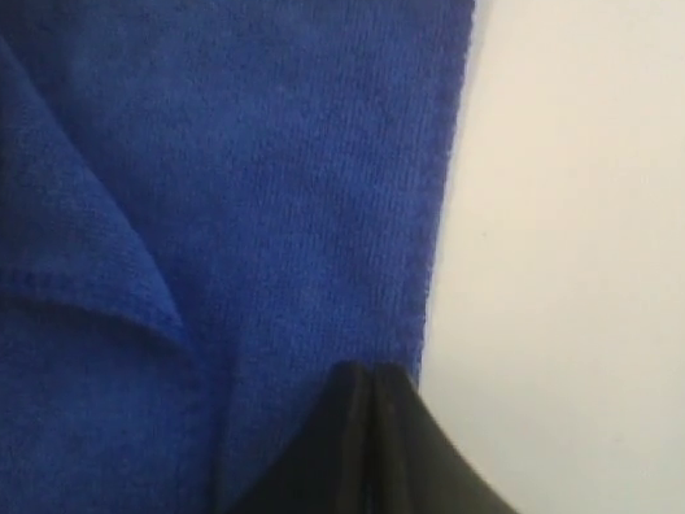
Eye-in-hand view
Along the viewing direction, how far away is point x=164, y=64, in millimeters? 135 mm
From this vantage point, how far off is point x=387, y=300, in millimeters? 123 mm
In this picture, how far from the camera is point x=610, y=374, in millimeters? 117 mm
Tell me if point x=650, y=171 is beyond 50 mm from the camera. Yes
distance from camera to point x=48, y=408, in millimeters? 126 mm
Range to point x=588, y=184, in millimeters? 120 mm
